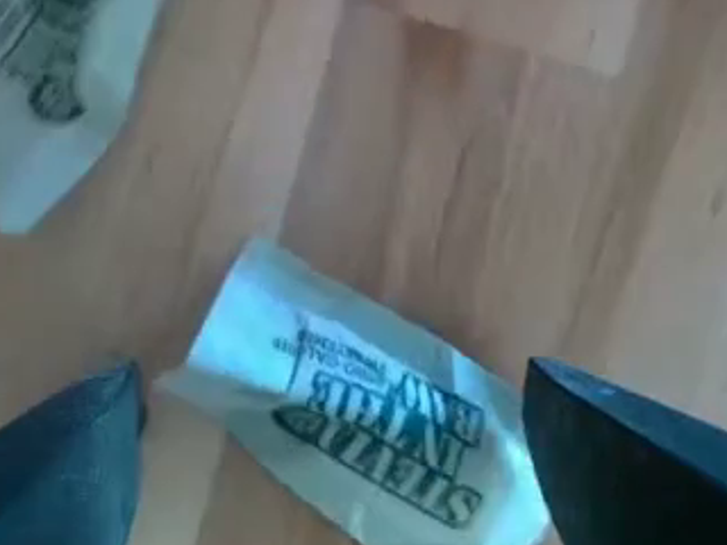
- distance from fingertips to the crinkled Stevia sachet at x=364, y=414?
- Close to 8 millimeters.
